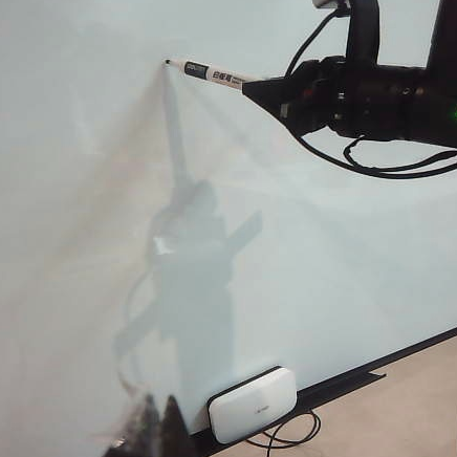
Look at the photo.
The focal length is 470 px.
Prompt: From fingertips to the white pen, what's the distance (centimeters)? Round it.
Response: 41 centimetres.

